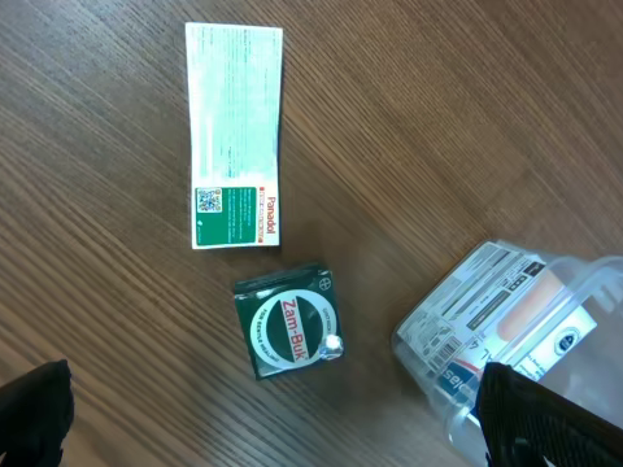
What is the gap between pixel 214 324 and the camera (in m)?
0.278

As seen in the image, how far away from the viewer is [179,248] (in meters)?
0.261

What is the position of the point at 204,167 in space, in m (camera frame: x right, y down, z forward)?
(-0.058, -0.036, 0.225)

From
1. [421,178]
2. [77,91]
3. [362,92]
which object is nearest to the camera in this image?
[77,91]

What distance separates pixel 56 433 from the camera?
0.277 ft

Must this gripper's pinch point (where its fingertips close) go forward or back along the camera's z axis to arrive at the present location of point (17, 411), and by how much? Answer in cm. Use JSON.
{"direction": "back", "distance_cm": 2.3}

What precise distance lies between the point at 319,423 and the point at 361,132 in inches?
8.38

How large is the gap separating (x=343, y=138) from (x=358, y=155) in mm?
15

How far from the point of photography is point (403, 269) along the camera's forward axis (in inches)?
11.95

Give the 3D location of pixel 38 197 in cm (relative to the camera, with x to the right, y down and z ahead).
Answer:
(-16.0, -2.1, 23.3)

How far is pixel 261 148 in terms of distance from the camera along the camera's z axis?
232mm

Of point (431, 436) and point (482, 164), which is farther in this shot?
point (431, 436)

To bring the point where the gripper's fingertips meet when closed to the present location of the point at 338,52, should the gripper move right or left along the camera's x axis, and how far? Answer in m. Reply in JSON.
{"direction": "right", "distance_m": 0.024}

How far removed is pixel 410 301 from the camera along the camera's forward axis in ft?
1.021

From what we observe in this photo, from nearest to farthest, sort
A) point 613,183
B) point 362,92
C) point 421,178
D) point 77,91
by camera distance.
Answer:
1. point 77,91
2. point 362,92
3. point 421,178
4. point 613,183

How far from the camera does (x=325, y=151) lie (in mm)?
270

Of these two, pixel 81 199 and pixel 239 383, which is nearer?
pixel 81 199

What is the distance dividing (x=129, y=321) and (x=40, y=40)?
17.1 centimetres

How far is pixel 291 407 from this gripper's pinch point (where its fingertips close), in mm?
232

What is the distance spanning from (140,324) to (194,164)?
0.379 ft

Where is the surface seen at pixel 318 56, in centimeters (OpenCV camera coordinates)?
(0.4, -10.7, 25.6)

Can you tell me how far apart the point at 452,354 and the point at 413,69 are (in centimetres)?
17.9

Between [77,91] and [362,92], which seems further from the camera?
[362,92]

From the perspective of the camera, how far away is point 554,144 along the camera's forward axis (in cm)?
31.2

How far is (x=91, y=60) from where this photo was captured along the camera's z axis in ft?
0.738

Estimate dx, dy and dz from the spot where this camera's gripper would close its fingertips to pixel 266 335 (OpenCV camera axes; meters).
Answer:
(-0.020, 0.029, 0.166)

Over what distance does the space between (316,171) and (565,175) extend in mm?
188
